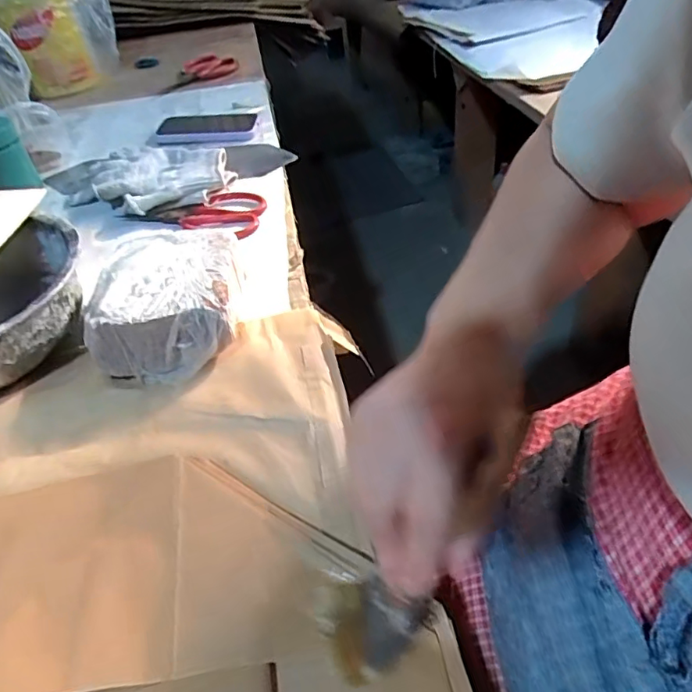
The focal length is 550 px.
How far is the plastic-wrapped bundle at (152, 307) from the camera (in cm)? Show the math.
Endpoints: (83, 314), (236, 314)
Physical size ≈ 13.6 cm
Size in pixels = 236 - 83 = 153 px
Distance from the camera = focal length × physical size / size in pixels = 550 × 13.6 / 153 = 48.9 cm
